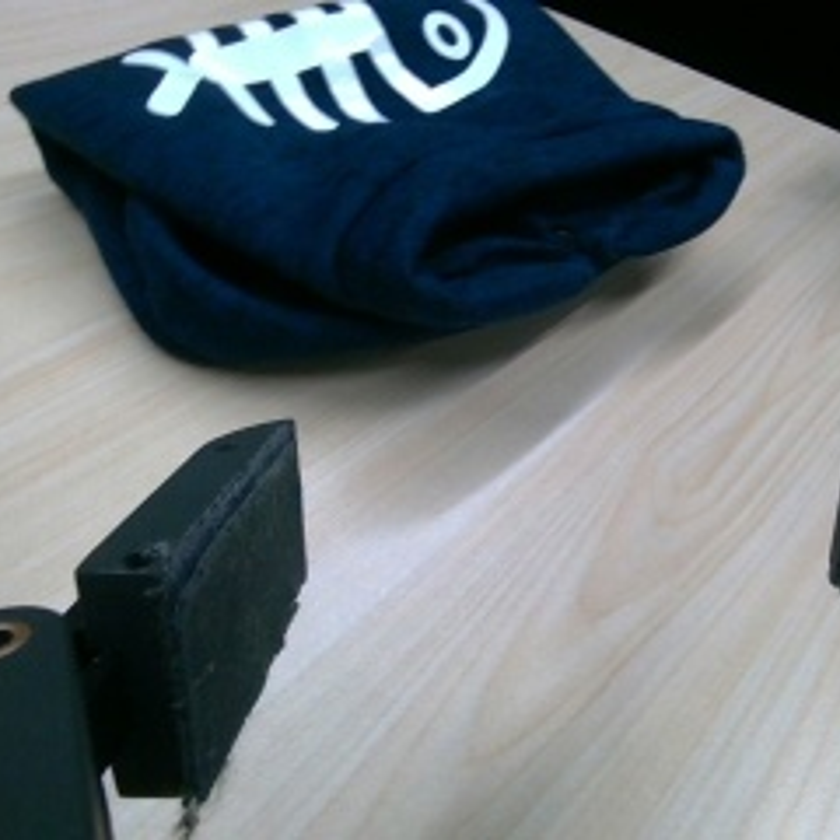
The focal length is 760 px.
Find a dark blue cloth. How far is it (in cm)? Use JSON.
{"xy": [362, 176], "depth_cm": 20.4}
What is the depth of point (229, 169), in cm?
20.4
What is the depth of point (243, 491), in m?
0.079
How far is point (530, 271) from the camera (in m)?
0.209
